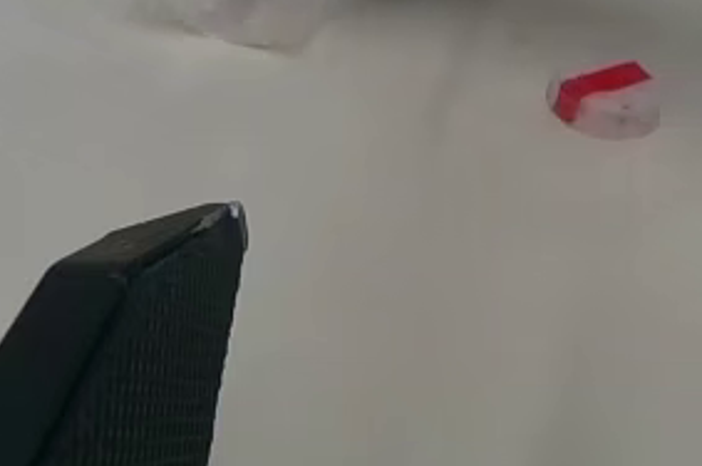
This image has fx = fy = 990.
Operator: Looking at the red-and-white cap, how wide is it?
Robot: The red-and-white cap: about 25 millimetres.
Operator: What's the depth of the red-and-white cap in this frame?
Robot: The camera is 325 millimetres from the red-and-white cap.
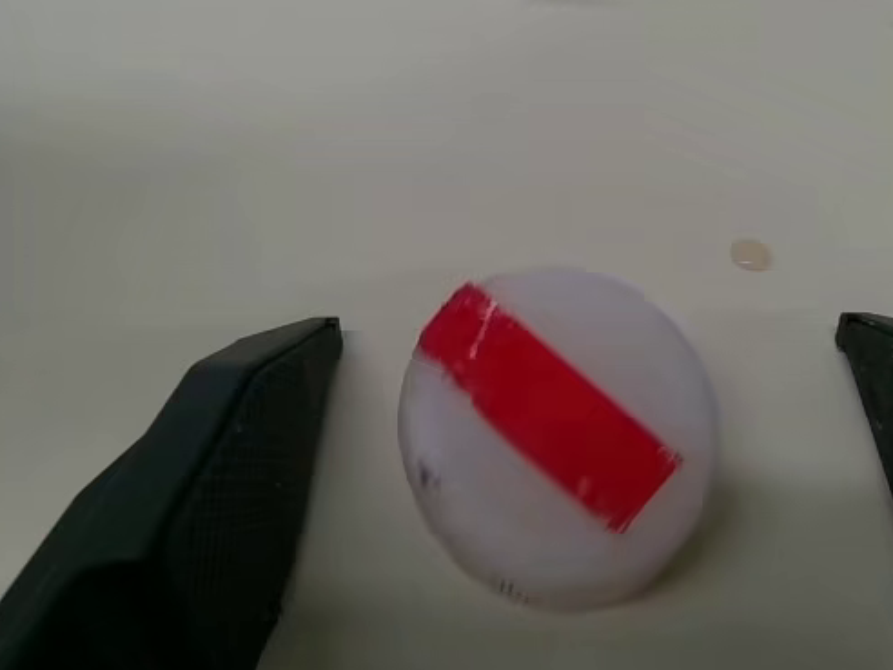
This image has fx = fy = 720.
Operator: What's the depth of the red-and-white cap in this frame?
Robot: The camera is 80 millimetres from the red-and-white cap.
